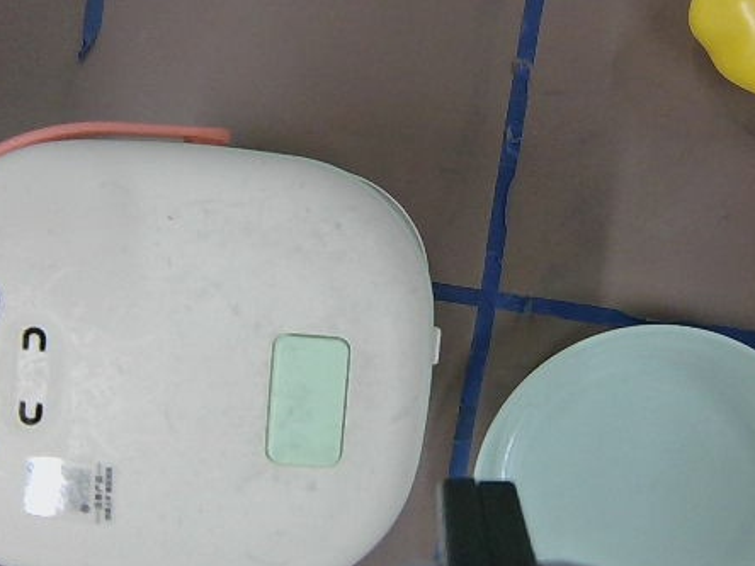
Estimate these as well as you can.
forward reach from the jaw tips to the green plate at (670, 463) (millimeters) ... 273
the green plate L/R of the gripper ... right
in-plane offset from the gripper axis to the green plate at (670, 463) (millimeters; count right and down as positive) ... (128, 96)
